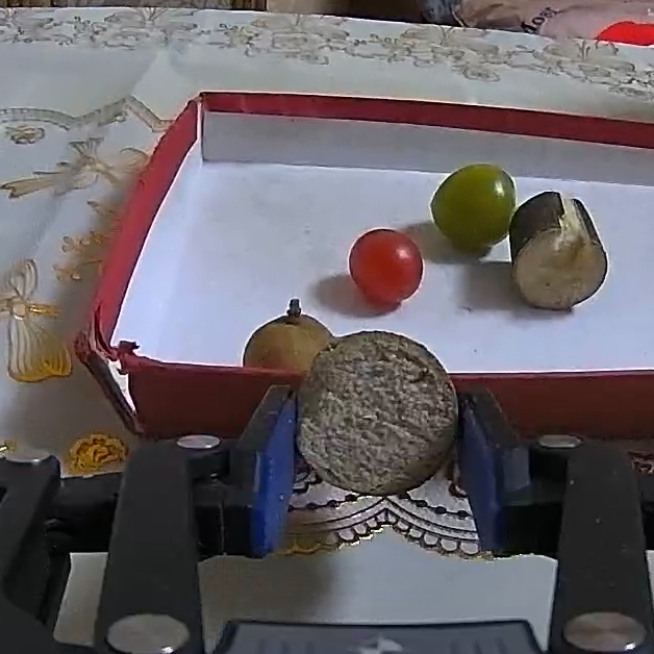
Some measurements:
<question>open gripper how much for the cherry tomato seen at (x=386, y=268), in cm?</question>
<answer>2.7 centimetres.</answer>
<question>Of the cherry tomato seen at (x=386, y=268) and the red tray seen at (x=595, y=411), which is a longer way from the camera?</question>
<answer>The cherry tomato.</answer>
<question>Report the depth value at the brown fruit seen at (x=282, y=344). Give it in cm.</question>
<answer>21.7 centimetres.</answer>
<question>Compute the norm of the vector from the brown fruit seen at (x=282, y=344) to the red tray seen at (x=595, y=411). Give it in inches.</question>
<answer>3.6 inches.</answer>
